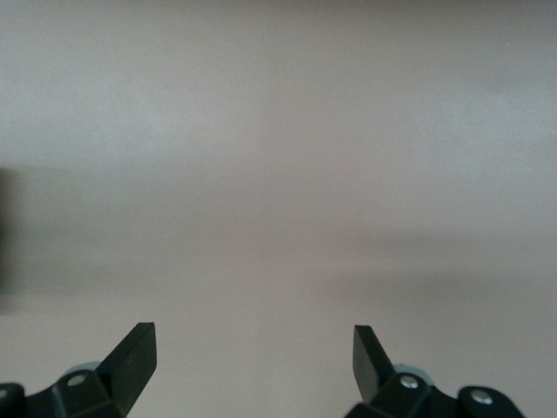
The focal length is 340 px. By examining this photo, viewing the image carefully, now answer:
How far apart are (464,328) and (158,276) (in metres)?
0.525

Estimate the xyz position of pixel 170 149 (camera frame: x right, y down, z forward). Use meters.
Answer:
(-0.177, -0.097, 0.537)

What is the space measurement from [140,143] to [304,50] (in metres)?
0.295

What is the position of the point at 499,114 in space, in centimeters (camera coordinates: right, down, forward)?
(34.2, -15.0, 52.1)

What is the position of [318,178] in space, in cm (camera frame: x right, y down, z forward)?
(6.1, -5.0, 54.0)

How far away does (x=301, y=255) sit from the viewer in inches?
21.89

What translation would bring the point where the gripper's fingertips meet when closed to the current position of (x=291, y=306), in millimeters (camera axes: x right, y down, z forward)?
(28, 101, 404)

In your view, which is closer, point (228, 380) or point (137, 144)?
point (137, 144)

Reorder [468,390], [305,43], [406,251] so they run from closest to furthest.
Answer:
[468,390], [305,43], [406,251]

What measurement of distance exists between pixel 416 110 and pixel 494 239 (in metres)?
0.247

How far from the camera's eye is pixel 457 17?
50.4cm

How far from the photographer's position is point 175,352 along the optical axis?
581 millimetres

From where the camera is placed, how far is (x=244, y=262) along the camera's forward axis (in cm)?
55.9

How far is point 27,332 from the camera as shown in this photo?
581mm

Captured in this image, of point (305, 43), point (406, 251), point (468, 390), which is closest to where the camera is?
point (468, 390)

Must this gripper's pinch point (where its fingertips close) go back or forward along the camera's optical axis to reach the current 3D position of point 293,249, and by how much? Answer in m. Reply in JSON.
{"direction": "forward", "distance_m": 0.391}

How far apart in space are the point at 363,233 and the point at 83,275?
1.561 feet

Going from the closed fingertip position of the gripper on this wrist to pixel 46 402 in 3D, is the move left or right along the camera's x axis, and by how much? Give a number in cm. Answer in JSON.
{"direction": "left", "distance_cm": 6.1}

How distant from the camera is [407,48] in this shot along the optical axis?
51.1 centimetres

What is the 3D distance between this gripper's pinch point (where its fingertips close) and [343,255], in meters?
0.407

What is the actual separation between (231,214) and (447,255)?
14.26 inches

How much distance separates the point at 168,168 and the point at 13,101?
267 millimetres

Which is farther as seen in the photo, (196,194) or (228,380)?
(228,380)

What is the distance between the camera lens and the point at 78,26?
1.689 ft

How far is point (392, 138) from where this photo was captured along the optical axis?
20.83 inches

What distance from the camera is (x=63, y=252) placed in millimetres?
562
